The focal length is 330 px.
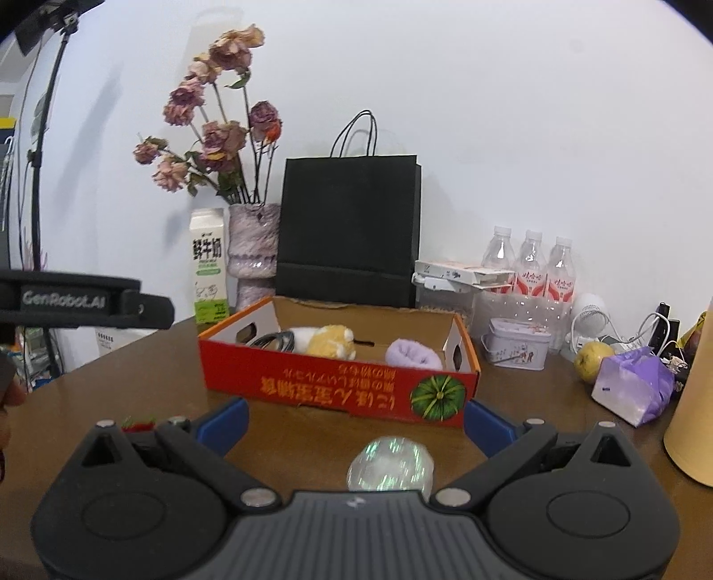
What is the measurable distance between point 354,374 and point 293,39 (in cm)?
78.0

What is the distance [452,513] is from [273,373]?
33.1cm

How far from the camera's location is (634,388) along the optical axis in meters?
0.324

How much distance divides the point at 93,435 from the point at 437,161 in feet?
2.161

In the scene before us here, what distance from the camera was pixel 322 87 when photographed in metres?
0.594

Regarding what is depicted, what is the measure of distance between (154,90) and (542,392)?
1.270m

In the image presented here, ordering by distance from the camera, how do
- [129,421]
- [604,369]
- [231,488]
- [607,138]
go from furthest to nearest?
[607,138] > [604,369] > [129,421] > [231,488]

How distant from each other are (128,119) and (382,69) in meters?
0.868

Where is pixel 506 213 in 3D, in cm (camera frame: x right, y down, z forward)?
(28.5, -20.7, 56.9)

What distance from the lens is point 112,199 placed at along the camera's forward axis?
0.863 m

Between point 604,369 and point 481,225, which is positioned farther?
point 481,225

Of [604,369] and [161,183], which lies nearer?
[604,369]

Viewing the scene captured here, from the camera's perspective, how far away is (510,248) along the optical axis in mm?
564

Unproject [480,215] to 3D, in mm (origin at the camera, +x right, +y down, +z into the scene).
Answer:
(237, -204, 585)

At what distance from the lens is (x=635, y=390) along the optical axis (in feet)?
1.057

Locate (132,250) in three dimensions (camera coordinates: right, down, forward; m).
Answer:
(-0.734, -0.233, 0.884)

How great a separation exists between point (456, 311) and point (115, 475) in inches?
21.62

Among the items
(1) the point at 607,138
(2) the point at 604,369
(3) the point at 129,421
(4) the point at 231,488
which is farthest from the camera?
(1) the point at 607,138

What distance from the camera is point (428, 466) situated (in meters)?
0.216

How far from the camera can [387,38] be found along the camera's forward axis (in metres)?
0.519

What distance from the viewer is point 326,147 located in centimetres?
63.4

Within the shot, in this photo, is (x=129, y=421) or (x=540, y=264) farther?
(x=540, y=264)

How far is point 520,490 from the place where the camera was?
55 mm
